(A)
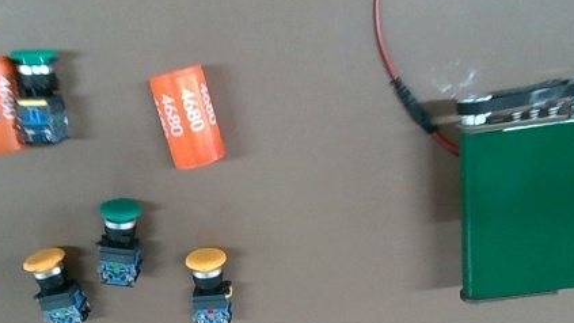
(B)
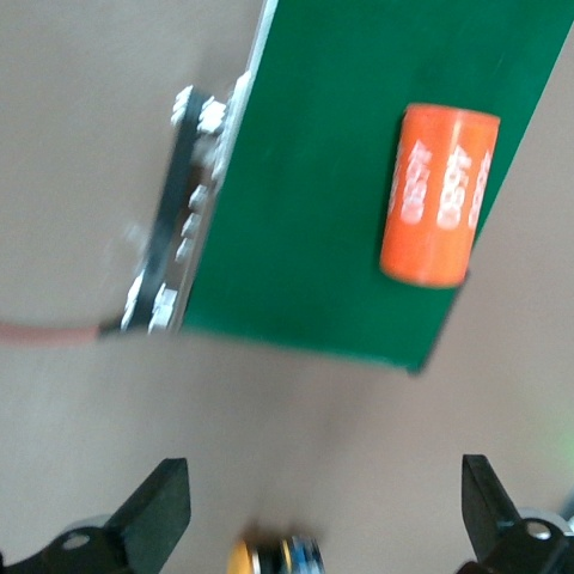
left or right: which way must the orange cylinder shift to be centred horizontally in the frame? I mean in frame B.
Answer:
Left.
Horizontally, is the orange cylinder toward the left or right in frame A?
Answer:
Left.
